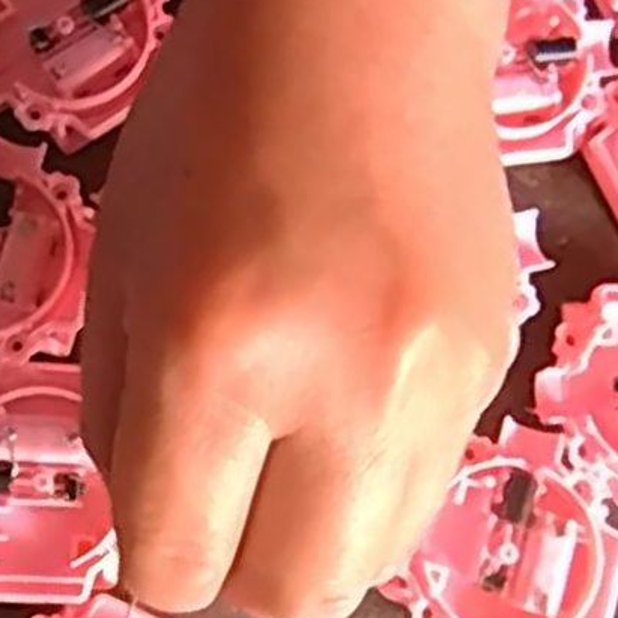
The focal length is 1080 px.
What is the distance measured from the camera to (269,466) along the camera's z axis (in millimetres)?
172

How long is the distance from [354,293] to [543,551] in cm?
11.6

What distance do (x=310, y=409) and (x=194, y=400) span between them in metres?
0.018

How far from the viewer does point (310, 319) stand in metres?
0.160

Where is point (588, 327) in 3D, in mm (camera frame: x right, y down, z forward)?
(66, 4, 267)

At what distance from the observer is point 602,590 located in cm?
25.3

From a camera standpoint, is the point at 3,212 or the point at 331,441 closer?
the point at 331,441

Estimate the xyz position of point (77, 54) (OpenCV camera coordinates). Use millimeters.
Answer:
(-57, -62, 258)

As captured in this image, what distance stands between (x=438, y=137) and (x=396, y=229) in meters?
0.026

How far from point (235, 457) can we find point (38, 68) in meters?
0.133

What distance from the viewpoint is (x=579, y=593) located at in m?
0.252

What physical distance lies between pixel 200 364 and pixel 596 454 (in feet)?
0.435

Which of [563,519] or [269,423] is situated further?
[563,519]

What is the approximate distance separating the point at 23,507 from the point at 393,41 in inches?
5.21

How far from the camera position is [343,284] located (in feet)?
0.534

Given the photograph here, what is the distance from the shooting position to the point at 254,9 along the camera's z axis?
18.7cm

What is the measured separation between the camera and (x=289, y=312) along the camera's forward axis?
160 millimetres

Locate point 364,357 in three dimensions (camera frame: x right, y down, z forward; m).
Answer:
(0.008, 0.007, 0.162)

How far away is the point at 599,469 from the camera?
10.23 inches

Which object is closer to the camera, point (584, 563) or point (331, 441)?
point (331, 441)

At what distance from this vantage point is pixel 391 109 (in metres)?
0.182
